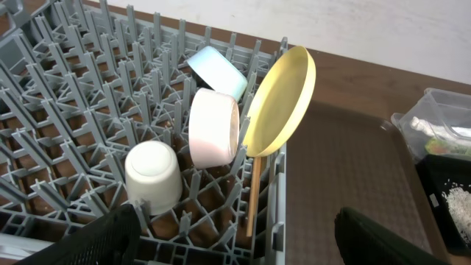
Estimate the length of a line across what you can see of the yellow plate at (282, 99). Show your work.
Physical size ≈ 17.4 cm
Opposite edges: (253, 156), (306, 50)
Size in the image = √((306 - 253)² + (156 - 50)²) = 119 px
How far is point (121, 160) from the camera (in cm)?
37.8
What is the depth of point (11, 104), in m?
0.345
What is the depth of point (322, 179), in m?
0.435
